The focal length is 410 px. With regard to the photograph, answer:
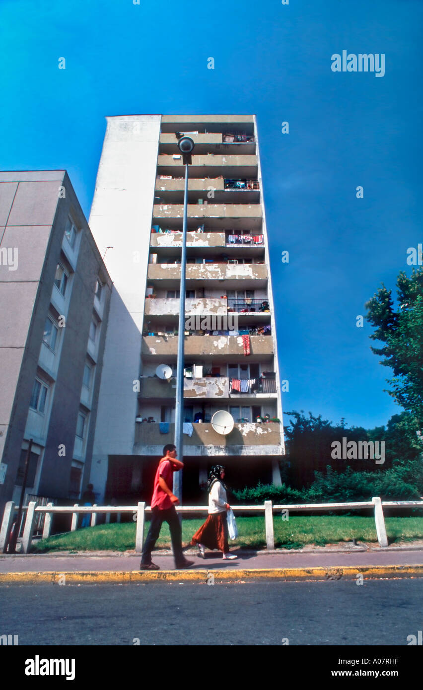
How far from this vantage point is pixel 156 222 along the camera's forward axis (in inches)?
1101

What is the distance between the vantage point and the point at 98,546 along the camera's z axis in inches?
324

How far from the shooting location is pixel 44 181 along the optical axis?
1703cm

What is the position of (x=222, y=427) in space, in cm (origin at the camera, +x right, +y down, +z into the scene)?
(53, 406, 2045)

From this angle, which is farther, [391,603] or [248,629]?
[391,603]

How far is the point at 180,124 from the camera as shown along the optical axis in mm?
32156

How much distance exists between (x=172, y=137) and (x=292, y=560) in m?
31.1

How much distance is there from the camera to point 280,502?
17609 mm

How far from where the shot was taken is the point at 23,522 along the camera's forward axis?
11.1m

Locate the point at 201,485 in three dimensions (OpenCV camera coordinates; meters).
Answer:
(-0.52, 7.17, 21.14)

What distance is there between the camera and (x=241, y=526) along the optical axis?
9.91 meters

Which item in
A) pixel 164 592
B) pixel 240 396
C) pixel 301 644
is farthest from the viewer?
pixel 240 396

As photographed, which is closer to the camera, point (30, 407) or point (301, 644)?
point (301, 644)

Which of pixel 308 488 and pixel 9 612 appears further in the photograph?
pixel 308 488

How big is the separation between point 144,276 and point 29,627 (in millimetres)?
23134

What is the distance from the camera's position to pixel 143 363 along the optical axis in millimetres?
24016

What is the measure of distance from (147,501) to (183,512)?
14.3 metres

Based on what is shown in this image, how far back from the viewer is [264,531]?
888 cm

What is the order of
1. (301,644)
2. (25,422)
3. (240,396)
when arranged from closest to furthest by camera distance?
(301,644) < (25,422) < (240,396)

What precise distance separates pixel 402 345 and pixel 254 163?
16894mm

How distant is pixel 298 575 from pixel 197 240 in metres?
23.2

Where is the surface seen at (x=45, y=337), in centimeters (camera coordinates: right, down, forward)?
(-642, -30, 1598)
